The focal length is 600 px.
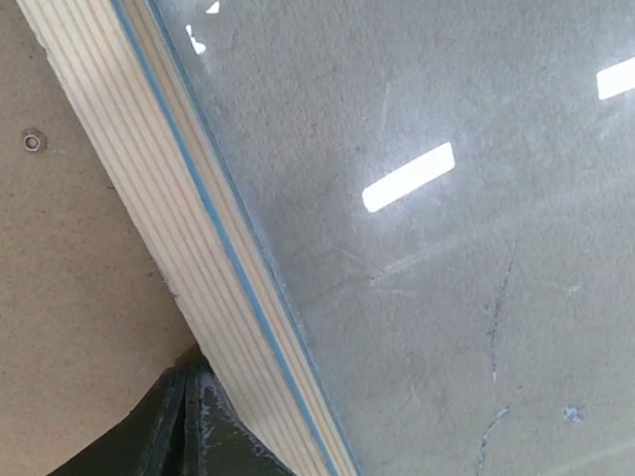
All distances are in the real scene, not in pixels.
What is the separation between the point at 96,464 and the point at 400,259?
9.0cm

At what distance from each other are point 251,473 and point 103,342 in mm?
76

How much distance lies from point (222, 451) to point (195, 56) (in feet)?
0.247

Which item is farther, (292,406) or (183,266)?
(292,406)

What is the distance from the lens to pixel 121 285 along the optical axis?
13.6cm

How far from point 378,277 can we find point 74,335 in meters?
0.076

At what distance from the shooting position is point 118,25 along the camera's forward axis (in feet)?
0.326

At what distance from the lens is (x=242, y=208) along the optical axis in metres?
0.129

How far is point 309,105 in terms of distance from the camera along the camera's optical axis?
12.9 centimetres

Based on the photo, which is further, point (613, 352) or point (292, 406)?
point (613, 352)

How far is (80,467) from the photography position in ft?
0.254

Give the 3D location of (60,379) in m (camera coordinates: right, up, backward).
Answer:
(-0.066, -0.036, -0.142)

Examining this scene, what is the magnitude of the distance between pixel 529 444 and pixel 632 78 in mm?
103

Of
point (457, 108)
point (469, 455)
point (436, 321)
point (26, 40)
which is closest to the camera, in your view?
point (26, 40)

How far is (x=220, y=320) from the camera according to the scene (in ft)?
0.404

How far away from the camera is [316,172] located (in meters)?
0.135

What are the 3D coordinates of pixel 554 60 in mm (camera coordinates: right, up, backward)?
(49, 37, -136)

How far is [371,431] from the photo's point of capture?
16.9 centimetres

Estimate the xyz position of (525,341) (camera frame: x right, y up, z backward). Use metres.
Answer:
(0.054, -0.027, -0.165)

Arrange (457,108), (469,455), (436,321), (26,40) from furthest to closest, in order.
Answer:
(469,455)
(436,321)
(457,108)
(26,40)

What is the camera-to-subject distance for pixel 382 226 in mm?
144

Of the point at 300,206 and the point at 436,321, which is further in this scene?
the point at 436,321
